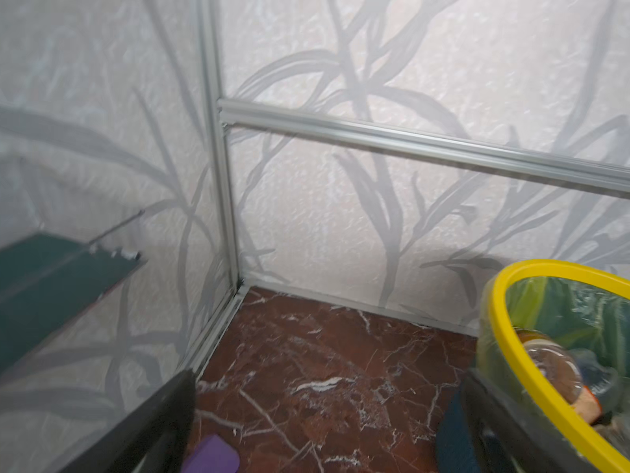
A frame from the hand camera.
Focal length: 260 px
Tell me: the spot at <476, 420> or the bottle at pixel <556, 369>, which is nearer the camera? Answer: the spot at <476, 420>
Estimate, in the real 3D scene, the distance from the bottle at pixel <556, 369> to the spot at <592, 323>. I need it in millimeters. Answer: 175mm
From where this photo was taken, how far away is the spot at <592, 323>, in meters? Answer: 0.334m
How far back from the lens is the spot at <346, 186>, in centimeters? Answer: 52.7cm
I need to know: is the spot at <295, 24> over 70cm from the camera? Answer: no
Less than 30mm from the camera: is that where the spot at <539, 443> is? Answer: no
